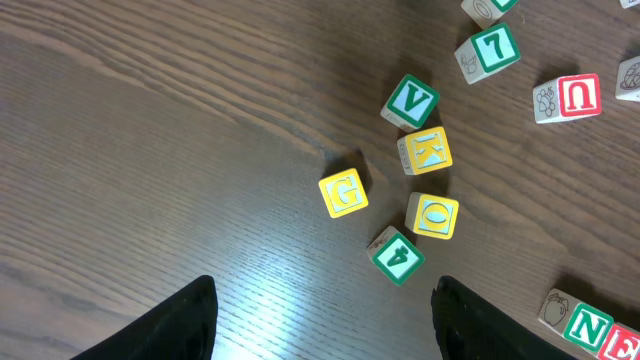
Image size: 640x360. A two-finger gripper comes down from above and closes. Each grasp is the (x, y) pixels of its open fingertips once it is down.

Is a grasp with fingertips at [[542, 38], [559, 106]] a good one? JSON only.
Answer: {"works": false, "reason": "finger_hits_object"}

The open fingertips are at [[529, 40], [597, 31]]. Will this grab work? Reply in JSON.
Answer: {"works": false, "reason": "misses"}

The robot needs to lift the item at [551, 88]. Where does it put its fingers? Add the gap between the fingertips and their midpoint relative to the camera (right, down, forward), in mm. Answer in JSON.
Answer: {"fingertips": [[557, 60], [559, 146]], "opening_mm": 69, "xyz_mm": [190, -62, 258]}

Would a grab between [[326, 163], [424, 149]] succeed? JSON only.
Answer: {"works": false, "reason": "finger_hits_object"}

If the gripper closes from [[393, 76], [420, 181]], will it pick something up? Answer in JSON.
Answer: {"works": true}

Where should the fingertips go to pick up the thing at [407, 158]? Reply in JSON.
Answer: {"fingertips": [[393, 77], [434, 176]]}

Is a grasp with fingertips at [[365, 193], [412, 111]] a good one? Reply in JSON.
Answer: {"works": false, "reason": "finger_hits_object"}

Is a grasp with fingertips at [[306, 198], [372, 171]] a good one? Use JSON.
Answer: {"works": true}

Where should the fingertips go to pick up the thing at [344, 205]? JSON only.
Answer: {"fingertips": [[312, 203], [372, 180]]}

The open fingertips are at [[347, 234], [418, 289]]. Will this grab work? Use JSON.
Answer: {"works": true}

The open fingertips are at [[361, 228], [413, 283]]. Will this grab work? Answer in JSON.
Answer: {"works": true}

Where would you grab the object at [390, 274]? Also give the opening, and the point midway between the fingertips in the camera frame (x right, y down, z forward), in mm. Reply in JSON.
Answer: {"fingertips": [[368, 228], [415, 274]], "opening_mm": 53, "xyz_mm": [57, 58, 264]}

